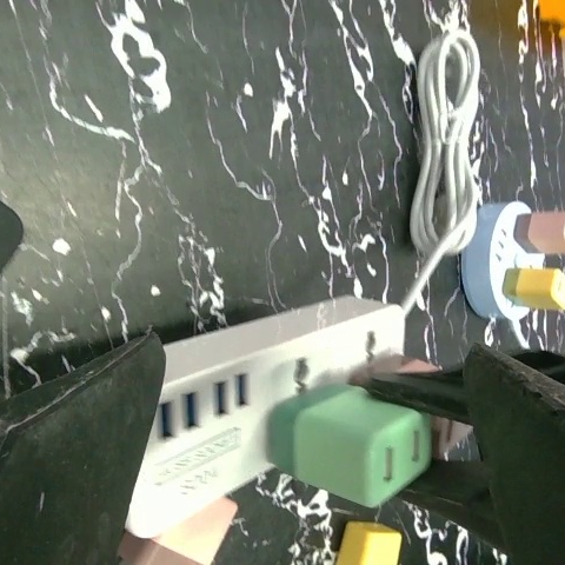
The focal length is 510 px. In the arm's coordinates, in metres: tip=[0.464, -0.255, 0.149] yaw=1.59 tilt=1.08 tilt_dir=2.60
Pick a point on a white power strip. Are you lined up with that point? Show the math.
White power strip: pixel (240, 367)
Where the gripper would land, going straight down: (201, 332)
Gap right in the image ≈ 0.002 m
Gap up in the image ≈ -0.010 m
Image right, in the arm's axes = (cos(yaw), sin(yaw)) = (cos(1.59), sin(1.59)) = (-0.019, 1.000)
Image up, in the arm's axes = (-sin(yaw), cos(yaw)) = (-1.000, -0.019)
Move = gap right × image right + gap up × image up = 0.002 × (-0.019, 1.000) + (-0.010) × (-1.000, -0.019) = (0.010, 0.002) m
New position = tip + move = (0.464, -0.255) + (0.010, 0.002) = (0.474, -0.253) m
Distance to move = √(0.010² + 0.002²) = 0.010 m
Lined up (within 0.02 m)? 0.010 < 0.02, so yes
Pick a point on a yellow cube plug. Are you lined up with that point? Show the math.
Yellow cube plug: pixel (539, 288)
Where the gripper would land, going straight down: (201, 332)
Gap right in the image ≈ 0.332 m
Gap up in the image ≈ 0.009 m
Image right, in the arm's axes = (cos(yaw), sin(yaw)) = (cos(1.59), sin(1.59)) = (-0.019, 1.000)
Image up, in the arm's axes = (-sin(yaw), cos(yaw)) = (-1.000, -0.019)
Move = gap right × image right + gap up × image up = 0.332 × (-0.019, 1.000) + 0.009 × (-1.000, -0.019) = (-0.015, 0.332) m
New position = tip + move = (0.464, -0.255) + (-0.015, 0.332) = (0.449, 0.077) m
Distance to move = √((-0.015)² + 0.332²) = 0.332 m
Lined up (within 0.02 m)? 0.332 ≥ 0.02, so no
